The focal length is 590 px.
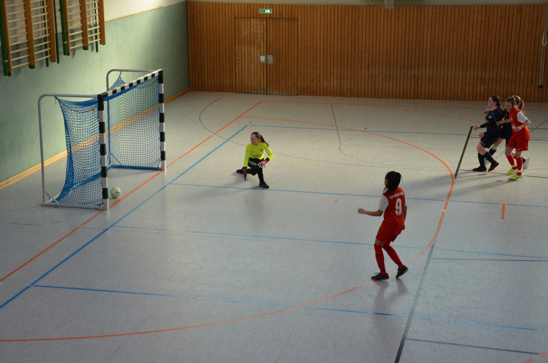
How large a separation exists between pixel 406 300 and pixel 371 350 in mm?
1163

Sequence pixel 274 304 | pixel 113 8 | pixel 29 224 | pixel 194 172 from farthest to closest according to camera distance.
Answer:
pixel 113 8 > pixel 194 172 > pixel 29 224 > pixel 274 304

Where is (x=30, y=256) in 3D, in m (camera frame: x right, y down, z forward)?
(-3.34, 1.02, 8.16)

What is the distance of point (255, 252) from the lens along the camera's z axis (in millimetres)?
8281

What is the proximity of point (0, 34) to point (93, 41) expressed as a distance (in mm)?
3236

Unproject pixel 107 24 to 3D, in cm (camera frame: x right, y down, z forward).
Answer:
(-402, -379, 1434)

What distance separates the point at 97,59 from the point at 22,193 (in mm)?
4601

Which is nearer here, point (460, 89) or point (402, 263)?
point (402, 263)

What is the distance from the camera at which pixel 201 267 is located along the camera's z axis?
7.85 meters

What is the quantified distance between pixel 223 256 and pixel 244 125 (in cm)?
761

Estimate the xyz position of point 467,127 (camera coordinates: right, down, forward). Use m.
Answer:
(4.91, -1.37, 15.08)

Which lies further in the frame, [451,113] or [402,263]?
[451,113]

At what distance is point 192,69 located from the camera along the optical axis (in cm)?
1970

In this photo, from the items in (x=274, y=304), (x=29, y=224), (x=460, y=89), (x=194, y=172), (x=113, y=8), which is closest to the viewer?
(x=274, y=304)

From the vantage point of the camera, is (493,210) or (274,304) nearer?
(274,304)

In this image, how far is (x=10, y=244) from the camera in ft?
27.9

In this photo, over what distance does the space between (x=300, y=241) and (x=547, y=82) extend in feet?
40.9

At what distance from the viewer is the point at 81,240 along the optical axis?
8656mm

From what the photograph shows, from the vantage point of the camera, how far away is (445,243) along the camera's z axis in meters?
8.51

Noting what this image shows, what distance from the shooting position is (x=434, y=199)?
1027 cm

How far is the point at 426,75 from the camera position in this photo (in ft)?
60.2

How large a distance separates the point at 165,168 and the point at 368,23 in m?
9.25

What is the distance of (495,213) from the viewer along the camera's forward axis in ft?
31.5
